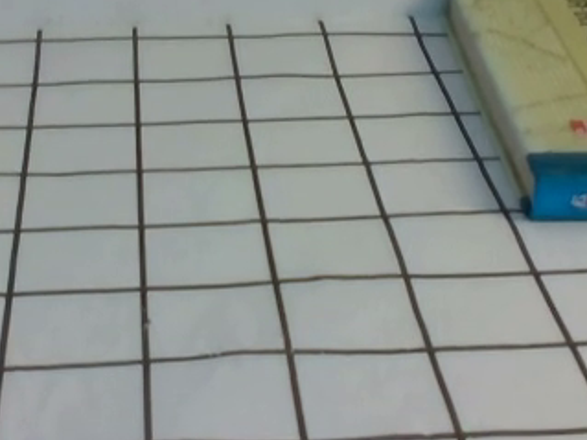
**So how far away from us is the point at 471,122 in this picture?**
0.516 metres

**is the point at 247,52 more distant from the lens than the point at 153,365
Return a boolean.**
true

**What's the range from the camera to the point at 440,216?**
0.453 metres

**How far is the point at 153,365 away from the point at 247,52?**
0.234 metres

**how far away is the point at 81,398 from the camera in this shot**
0.359 metres

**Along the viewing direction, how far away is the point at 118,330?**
0.388 metres

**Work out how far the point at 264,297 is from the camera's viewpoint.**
0.408 metres

